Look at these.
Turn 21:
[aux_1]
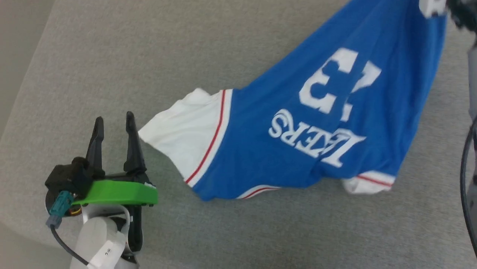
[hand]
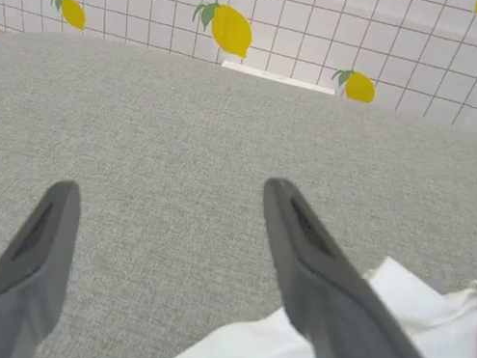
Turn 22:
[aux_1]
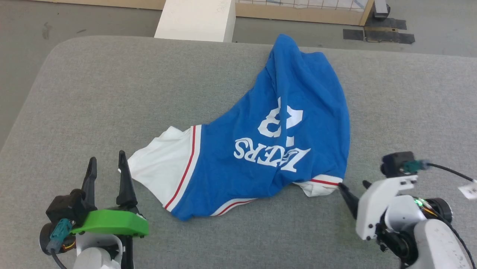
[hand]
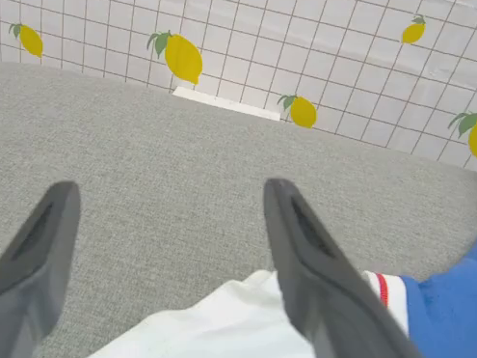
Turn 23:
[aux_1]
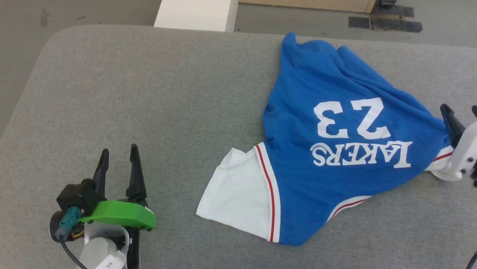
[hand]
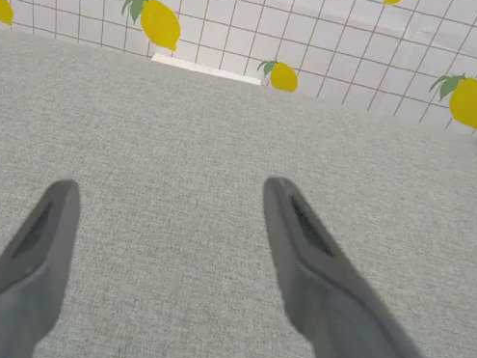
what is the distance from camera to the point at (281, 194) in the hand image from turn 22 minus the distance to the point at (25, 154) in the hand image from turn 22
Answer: Something like -8 inches.
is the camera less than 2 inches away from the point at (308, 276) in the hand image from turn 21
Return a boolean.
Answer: false
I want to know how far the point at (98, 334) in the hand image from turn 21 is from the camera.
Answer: Close to 7 inches.
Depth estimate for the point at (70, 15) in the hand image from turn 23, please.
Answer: It's about 34 inches away.
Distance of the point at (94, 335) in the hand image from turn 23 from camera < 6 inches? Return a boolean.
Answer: false
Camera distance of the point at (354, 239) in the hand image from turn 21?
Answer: Looks like 10 inches.
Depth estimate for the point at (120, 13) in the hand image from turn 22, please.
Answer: 35 inches.
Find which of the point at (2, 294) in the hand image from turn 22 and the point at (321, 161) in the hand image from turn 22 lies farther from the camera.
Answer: The point at (321, 161) in the hand image from turn 22 is deeper.
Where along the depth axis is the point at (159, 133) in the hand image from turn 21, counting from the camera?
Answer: 11 inches or so.
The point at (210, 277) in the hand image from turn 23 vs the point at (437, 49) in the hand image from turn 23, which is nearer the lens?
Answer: The point at (210, 277) in the hand image from turn 23, I think.
